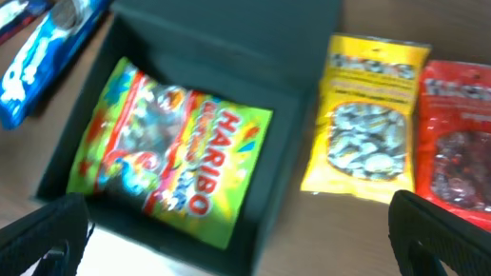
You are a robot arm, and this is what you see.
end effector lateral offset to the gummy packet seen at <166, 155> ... left: 0.067 meters
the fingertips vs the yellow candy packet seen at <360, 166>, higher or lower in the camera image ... lower
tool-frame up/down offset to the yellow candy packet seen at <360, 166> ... down: 0.112 meters
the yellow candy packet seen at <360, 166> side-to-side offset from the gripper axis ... right: 0.125 meters
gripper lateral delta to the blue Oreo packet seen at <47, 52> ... left: 0.197 meters
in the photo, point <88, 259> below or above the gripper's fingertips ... below
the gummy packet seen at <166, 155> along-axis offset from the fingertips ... 0.185 meters
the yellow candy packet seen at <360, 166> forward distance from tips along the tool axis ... 0.181 meters
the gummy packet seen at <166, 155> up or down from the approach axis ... down
